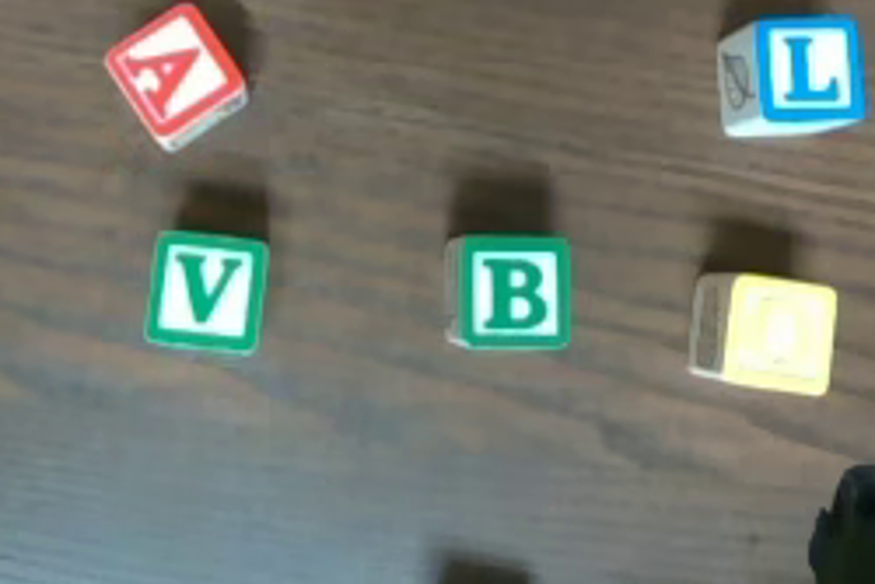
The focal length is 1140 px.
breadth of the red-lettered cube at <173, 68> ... 1 inch
